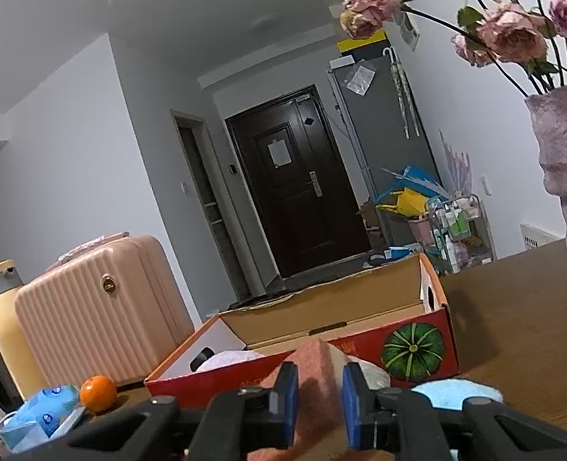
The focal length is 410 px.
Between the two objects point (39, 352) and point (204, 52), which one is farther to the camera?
point (204, 52)

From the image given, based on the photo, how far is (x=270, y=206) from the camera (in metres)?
4.97

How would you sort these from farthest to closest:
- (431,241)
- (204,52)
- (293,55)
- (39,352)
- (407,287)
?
1. (293,55)
2. (204,52)
3. (431,241)
4. (39,352)
5. (407,287)

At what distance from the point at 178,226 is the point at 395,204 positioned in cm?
160.4

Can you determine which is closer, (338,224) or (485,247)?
(485,247)

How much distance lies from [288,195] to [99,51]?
2.82 metres

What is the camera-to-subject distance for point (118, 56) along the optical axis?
9.358ft

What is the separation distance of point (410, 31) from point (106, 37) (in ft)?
7.39

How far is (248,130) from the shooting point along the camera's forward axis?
488.4 centimetres

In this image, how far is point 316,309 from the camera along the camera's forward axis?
58.2 centimetres

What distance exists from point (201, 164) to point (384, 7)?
12.755 feet

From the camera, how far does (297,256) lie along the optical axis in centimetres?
498.7

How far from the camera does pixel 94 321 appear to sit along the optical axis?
1.995ft

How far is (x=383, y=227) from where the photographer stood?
9.894 ft

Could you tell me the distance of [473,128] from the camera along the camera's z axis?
163.8 centimetres

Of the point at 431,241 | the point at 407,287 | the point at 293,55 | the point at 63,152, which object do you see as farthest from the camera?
the point at 293,55

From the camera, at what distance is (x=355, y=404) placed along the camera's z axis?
9.8 cm

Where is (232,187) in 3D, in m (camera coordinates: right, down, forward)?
(-0.569, -0.483, 4.529)

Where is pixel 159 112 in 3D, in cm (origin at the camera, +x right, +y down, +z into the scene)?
(-108.1, -103.8, 334.3)

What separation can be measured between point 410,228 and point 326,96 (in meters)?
2.41

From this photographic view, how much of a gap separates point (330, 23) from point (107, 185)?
2982 millimetres

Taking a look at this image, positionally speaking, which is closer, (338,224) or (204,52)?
(204,52)

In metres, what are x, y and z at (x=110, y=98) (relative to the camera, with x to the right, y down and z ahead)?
(-1.326, -1.026, 2.812)
